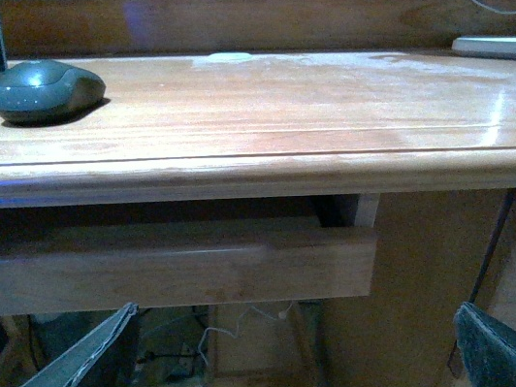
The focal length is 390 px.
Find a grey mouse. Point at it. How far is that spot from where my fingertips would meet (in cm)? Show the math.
Where the fingertips would meet: pixel (293, 318), depth: about 10.0 cm
Grey mouse: pixel (37, 91), depth: about 26.5 cm
Ahead = object depth - fingertip depth = 26.5 - 10.0 = 16.5 cm
Right of the fingertips: about -16.4 cm
Down from the fingertips: about -11.9 cm
Distance = sqrt(ahead^2 + right^2 + down^2) = sqrt(16.5^2 + (-16.4)^2 + (-11.9)^2) = 26.1 cm
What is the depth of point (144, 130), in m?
0.258
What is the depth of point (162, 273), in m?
0.251
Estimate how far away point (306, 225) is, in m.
0.272
